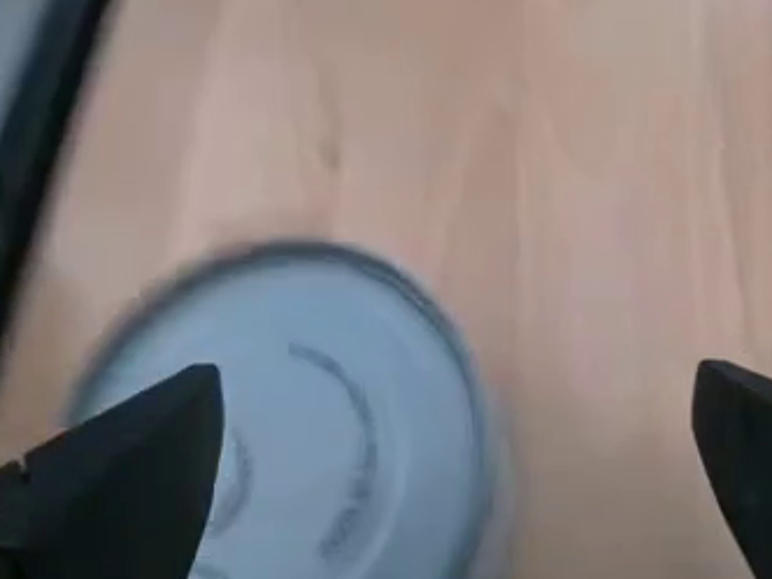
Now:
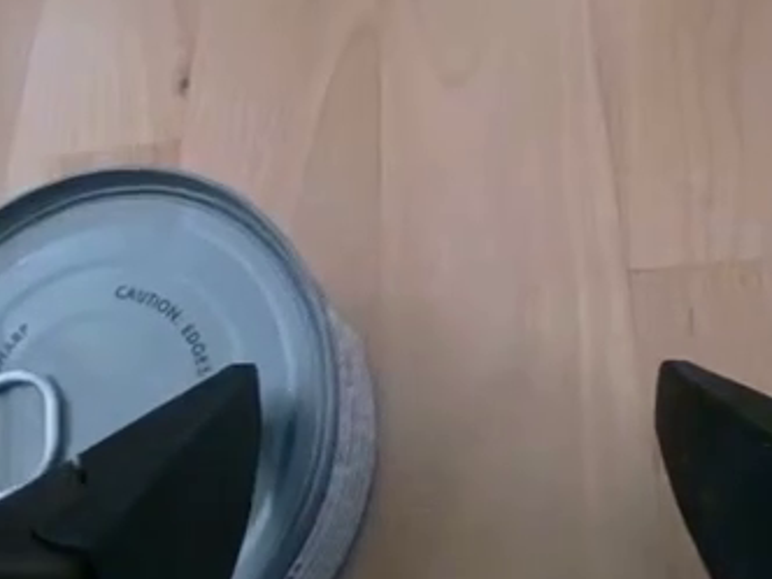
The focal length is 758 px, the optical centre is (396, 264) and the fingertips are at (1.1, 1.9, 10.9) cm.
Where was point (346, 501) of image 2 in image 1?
[489, 558]
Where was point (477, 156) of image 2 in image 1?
[609, 238]
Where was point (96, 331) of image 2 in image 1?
[270, 385]
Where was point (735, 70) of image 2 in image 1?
out of view
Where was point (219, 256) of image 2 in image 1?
[379, 323]
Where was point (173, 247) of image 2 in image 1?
[339, 314]
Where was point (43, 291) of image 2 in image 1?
[223, 348]
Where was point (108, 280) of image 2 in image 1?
[280, 340]
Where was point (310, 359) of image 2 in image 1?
[463, 423]
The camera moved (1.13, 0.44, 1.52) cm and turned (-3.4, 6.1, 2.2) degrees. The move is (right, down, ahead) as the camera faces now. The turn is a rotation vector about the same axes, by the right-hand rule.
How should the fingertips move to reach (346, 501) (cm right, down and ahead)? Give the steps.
In image 1: (489, 558)
Lens distortion: small
Without the rotation = (489, 558) rotated by (3.4, -6.1, -2.2) degrees = (417, 503)
Disparity in x = 417 − 346 = 71 px
Pixels from centre = 417 − 396 = 21 px
Depth = (focal length × move right − pixels from centre × move ahead) / disparity = (758 × 1.13 − 21 × 1.52) / 71 = (856.54 − 31.92) / 71 = 824.62 / 71 = 11.6 cm
Right of the camera = (x − centre x) × depth / focal length = (346 − 396) × 11.6 / 758 = -0.8 cm
Down from the camera = (y − centre y) × depth / focal length = (501 − 264) × 11.6 / 758 = 3.6 cm
Offset = (right, down, depth) − fingertips = (-0.8, 3.6, 11.6) − (1.1, 1.9, 10.9) = (-1.9, 1.7, 0.7) cm
Between the fingers? no
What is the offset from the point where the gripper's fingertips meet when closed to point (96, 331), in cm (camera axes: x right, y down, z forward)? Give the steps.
In image 1: (270, 385)
Lens distortion: small
Without the rotation = (270, 385) rotated by (3.4, -6.1, -2.2) degrees = (191, 348)
Disparity in x = 191 − 96 = 95 px
Pixels from centre = 191 − 396 = -205 px
Depth = (focal length × move right − pixels from centre × move ahead) / disparity = (758 × 1.13 − (-205) × 1.52) / 95 = (856.54 − (-311.6)) / 95 = 1168.14 / 95 = 12.3 cm
Right of the camera = (x − centre x) × depth / focal length = (96 − 396) × 12.3 / 758 = -4.9 cm
Down from the camera = (y − centre y) × depth / focal length = (331 − 264) × 12.3 / 758 = 1.1 cm
Offset = (right, down, depth) − fingertips = (-4.9, 1.1, 12.3) − (1.1, 1.9, 10.9) = (-6.0, -0.8, 1.4) cm
Between the fingers? no
